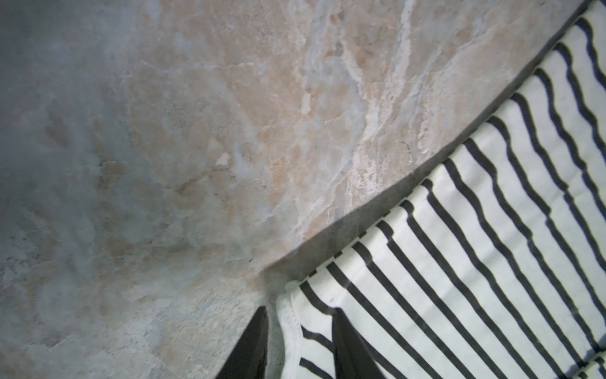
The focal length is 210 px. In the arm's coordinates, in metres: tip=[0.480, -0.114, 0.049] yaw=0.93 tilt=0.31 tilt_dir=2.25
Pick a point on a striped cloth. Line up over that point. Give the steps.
Striped cloth: pixel (468, 288)
Where the gripper would land: (292, 269)
Offset right in the picture ≈ 0.127 m
Offset up in the picture ≈ -0.024 m
Picture right, in the arm's axes = (cos(yaw), sin(yaw)) = (cos(0.93), sin(0.93)) = (0.598, 0.802)
Picture up, in the arm's axes = (-sin(yaw), cos(yaw)) = (-0.802, 0.598)
Move = offset right * picture right + offset up * picture up = 0.127 * (0.598, 0.802) + (-0.024) * (-0.802, 0.598) = (0.095, 0.088) m
Target = tip + move = (0.480, -0.114) + (0.095, 0.088) = (0.575, -0.026) m
Length of the move = sqrt(0.095^2 + 0.088^2) = 0.129 m
Lined up to begin with (within 0.02 m)? 0.129 >= 0.02, so no
